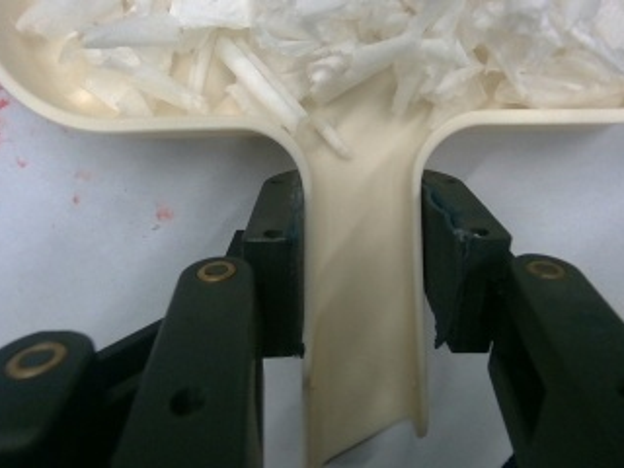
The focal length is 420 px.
I'd like the distance from the camera to the point at (155, 229). Tell me briefly. 11.3 cm from the camera.
how far is the point at (155, 229) from the point at (194, 418) in real life
Tell me briefly. Around 7.7 cm, point to point.
What's the distance to the point at (408, 252) from the camera position? Tell me briefly. Close to 9.5 cm.
Which has the larger depth value, the point at (194, 418) or the point at (455, 447)? Answer in a sentence. It would be the point at (455, 447).
Camera-to-point at (404, 199) range? Answer in a sentence. Its depth is about 9.7 cm.
Is the separation between the point at (463, 84) and the camera under 4 cm? (Y/N) N.
Are the camera and the point at (332, 182) less than 4 cm apart? (Y/N) N.
Work out how far the point at (455, 447) is from the point at (463, 84). Tell me briefly. Around 9.0 cm.
